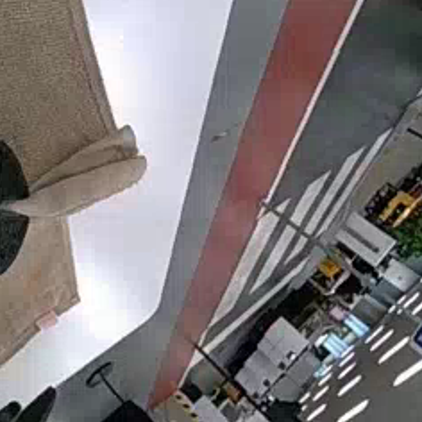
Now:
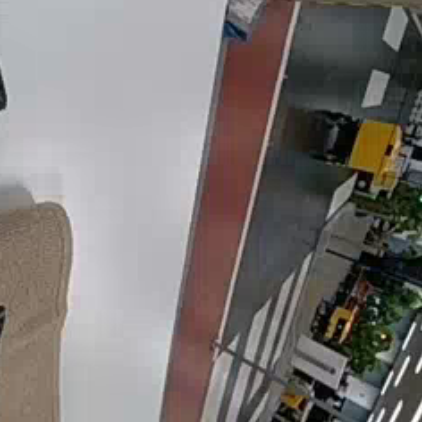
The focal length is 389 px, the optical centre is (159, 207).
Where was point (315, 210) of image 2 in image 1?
[408, 81]
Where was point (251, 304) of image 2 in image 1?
[308, 173]
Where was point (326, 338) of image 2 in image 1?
[379, 220]
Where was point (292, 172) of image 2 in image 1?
[392, 28]
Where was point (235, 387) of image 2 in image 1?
[275, 246]
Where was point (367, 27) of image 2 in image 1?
out of view
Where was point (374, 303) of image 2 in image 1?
out of view
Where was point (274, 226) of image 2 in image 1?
[353, 91]
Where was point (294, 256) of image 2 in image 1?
[368, 131]
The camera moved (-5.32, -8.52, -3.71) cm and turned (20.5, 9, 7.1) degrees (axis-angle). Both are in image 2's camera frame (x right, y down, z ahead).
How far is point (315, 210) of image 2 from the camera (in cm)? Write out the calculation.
Match in image 1: (408, 81)
Lens distortion: small
Corrected for the turn = (408, 81) rotated by (-20.5, -9, -7.1) degrees = (311, 206)
Parallax in x = 311 - 315 = -4 px, too small to triangulate
Depth ≈ 558.1 cm
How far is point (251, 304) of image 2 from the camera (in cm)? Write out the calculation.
Match in image 1: (308, 173)
Lens distortion: small
Corrected for the turn = (308, 173) rotated by (-20.5, -9, -7.1) degrees = (247, 299)
Parallax in y = 299 - 304 = -5 px, too small to triangulate
Depth ≈ 434.3 cm
